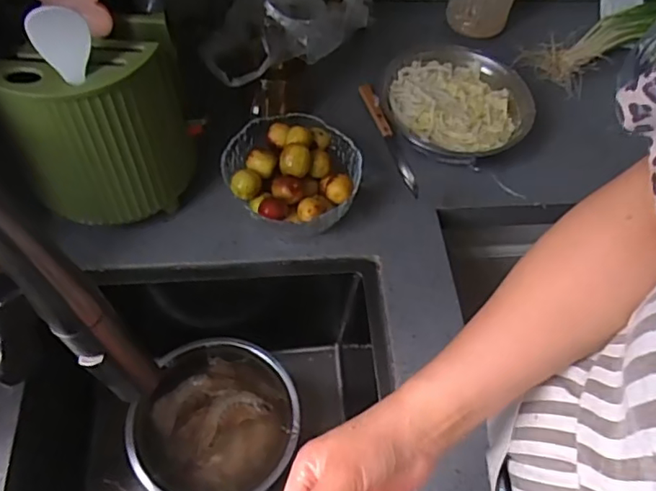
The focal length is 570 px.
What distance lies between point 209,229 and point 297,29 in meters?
0.252

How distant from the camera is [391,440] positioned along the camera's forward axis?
1.197ft

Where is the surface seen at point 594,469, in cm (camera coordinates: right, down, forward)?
(13.4, 11.3, 28.8)

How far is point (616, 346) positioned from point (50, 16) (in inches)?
18.66

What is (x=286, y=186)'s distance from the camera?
0.641 m

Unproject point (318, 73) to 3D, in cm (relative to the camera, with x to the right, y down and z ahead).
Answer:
(-1.3, -24.6, 81.4)

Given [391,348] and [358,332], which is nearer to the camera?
[391,348]

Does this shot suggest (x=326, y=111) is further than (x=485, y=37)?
No

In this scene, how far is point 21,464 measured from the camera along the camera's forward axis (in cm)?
65.5

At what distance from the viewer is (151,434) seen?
2.299 feet

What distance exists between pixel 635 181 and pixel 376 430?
0.227 metres

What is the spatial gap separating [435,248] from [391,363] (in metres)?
0.155

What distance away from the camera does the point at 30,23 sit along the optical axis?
17.58 inches

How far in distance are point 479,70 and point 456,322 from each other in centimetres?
38.8

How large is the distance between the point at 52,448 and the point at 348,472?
1.603 ft

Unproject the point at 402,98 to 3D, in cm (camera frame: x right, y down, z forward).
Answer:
(9.8, -19.4, 75.1)

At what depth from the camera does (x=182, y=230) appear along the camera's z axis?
26.56 inches

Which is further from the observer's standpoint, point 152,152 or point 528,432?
point 152,152

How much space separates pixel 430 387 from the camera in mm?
374

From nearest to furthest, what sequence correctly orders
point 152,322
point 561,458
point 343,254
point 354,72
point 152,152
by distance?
1. point 561,458
2. point 152,152
3. point 343,254
4. point 152,322
5. point 354,72

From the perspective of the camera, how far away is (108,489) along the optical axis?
2.292ft

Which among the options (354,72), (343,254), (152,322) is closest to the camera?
(343,254)

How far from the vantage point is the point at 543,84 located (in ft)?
2.800
